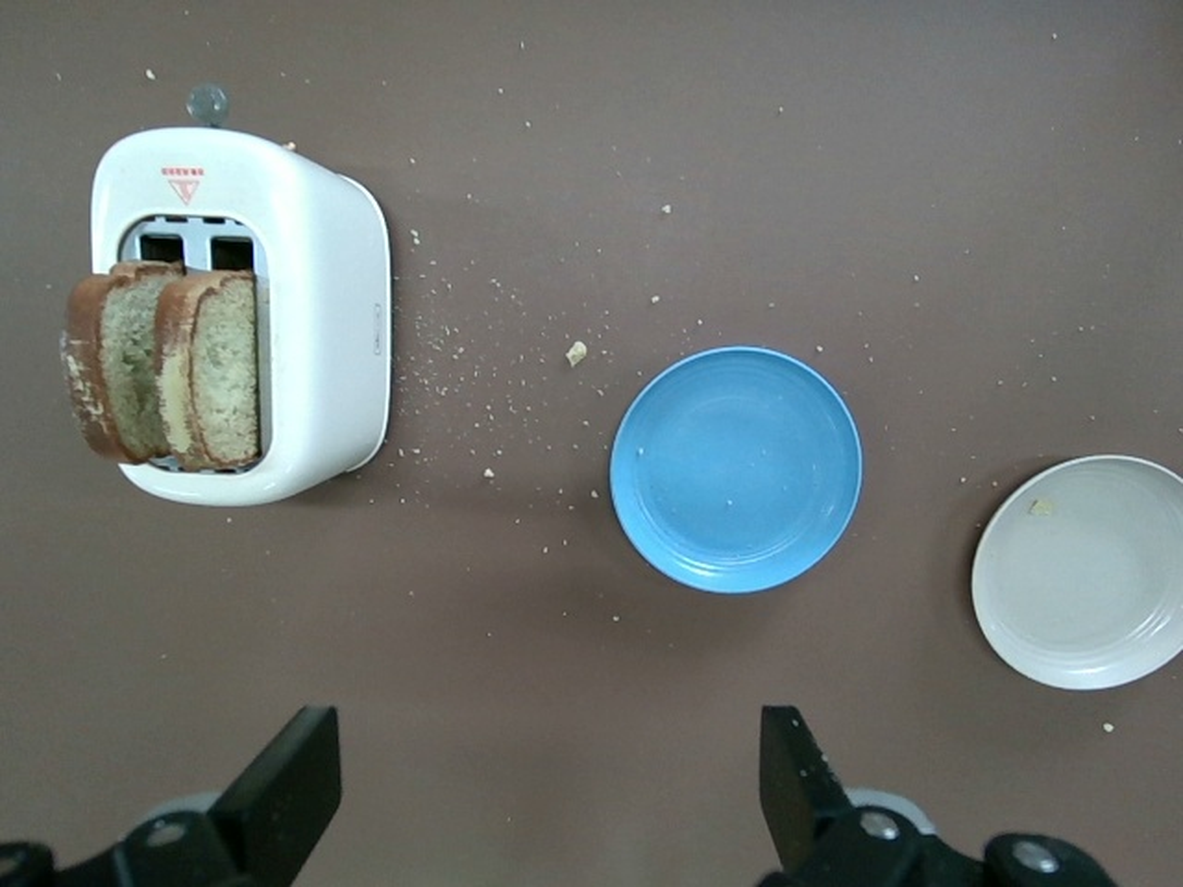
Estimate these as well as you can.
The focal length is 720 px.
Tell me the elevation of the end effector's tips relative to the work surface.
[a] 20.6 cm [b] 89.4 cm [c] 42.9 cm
c
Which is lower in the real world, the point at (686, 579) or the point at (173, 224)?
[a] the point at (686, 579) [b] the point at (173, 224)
a
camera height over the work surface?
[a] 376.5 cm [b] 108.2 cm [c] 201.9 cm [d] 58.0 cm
d
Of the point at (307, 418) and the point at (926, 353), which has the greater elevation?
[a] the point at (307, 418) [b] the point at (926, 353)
a
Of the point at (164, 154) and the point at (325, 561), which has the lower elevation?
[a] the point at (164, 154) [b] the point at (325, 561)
b
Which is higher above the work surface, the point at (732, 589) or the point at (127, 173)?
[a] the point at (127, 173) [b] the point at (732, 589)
a
